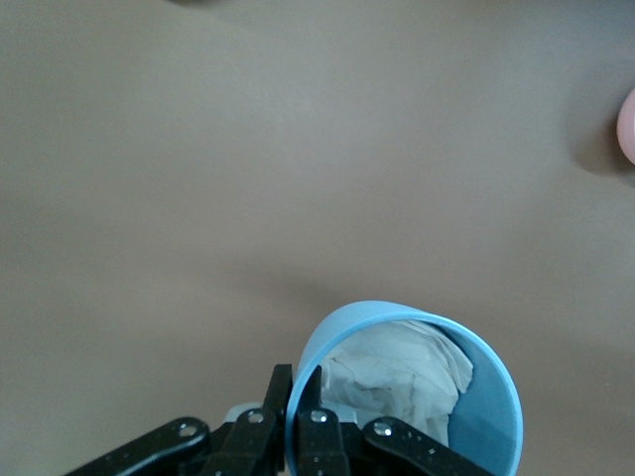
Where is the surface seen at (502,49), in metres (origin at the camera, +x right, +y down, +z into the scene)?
(0.210, -0.224, 0.440)

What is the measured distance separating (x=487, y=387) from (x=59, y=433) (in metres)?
0.57

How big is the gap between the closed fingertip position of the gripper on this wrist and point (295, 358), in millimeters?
337

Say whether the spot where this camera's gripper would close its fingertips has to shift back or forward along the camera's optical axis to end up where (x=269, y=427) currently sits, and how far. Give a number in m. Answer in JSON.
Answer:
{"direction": "back", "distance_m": 0.050}

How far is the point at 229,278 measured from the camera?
18.54 inches

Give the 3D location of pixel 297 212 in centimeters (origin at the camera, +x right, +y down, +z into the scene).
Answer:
(-2.8, -3.6, 46.2)

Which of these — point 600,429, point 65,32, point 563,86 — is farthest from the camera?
point 600,429

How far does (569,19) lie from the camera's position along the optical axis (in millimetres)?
437

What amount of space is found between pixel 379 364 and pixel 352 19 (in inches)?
15.95

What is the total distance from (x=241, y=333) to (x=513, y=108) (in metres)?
0.43

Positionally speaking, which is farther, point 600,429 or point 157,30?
point 600,429

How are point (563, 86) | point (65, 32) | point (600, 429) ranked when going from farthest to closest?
point (600, 429) → point (563, 86) → point (65, 32)

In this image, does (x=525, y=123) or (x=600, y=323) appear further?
(x=600, y=323)

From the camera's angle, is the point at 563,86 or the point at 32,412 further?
the point at 32,412

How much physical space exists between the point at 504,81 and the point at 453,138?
0.09m

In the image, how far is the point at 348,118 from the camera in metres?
0.45

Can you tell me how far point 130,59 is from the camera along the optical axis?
0.43 meters

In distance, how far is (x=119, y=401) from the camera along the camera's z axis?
49.1 centimetres

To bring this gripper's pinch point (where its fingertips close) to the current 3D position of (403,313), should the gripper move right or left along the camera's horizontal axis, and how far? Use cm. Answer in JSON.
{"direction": "right", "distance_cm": 3.9}

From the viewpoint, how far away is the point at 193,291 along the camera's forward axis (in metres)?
0.47

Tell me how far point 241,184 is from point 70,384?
0.34m

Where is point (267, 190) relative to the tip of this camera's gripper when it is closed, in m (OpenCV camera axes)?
(-0.053, -0.123, 0.292)

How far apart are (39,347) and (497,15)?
0.68m

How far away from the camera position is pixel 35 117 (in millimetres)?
433

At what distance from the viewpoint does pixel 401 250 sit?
1.554 feet

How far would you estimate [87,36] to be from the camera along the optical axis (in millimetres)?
422

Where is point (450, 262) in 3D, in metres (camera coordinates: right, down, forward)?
(0.162, 0.025, 0.479)
